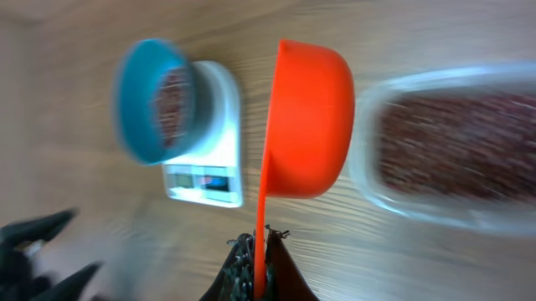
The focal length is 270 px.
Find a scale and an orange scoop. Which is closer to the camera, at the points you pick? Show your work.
Scale: at (202, 172), depth ≈ 42.8 cm
Orange scoop: at (311, 100), depth ≈ 10.0 cm
Compare the depths: 10.0 < 42.8
Answer: orange scoop
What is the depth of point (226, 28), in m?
0.419
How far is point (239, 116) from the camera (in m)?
0.387
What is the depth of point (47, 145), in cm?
84.6
